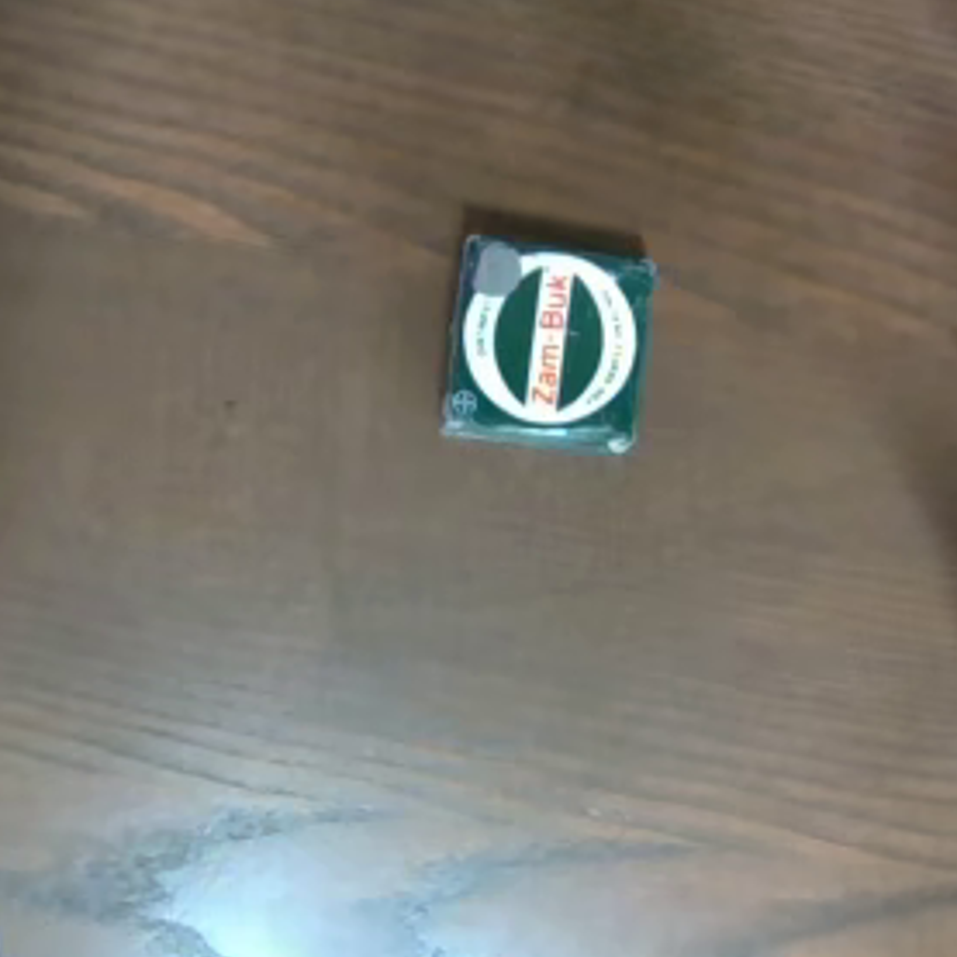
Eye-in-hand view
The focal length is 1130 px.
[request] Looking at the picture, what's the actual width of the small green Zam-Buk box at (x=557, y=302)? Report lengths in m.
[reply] I'd put it at 0.062 m.
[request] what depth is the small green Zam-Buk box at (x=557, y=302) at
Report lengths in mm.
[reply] I'd say 363 mm.
